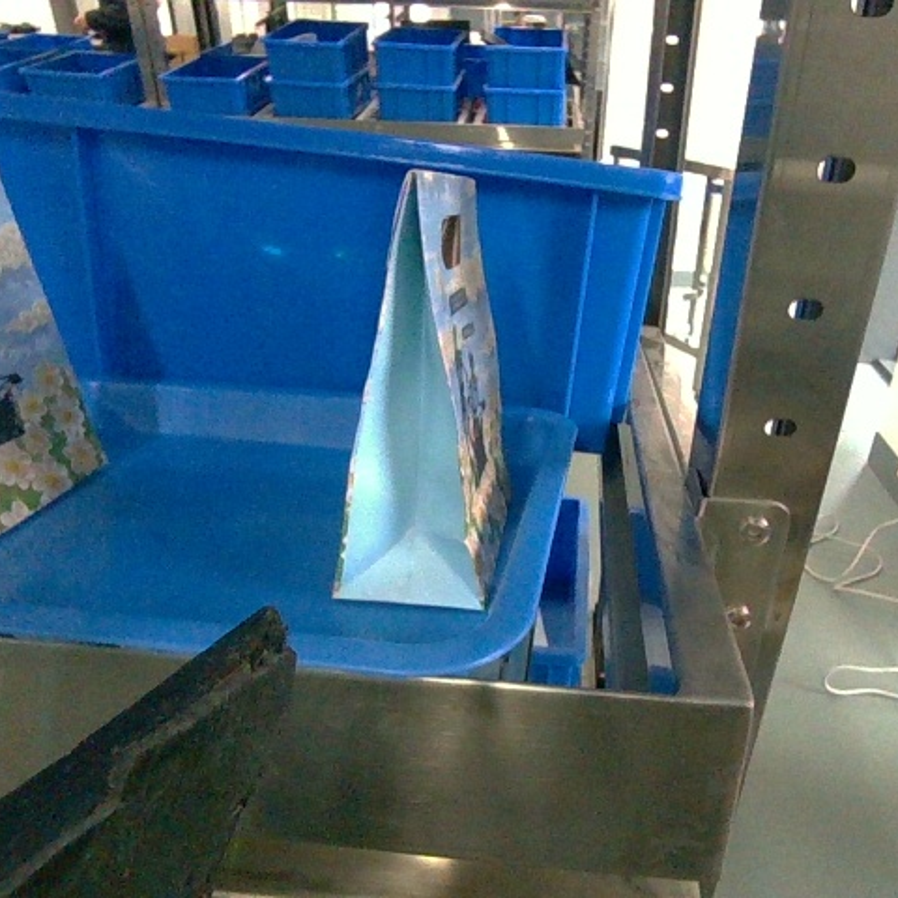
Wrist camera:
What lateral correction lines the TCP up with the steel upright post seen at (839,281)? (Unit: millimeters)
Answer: Right by 106 millimeters
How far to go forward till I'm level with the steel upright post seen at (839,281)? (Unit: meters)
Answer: 0.212 meters
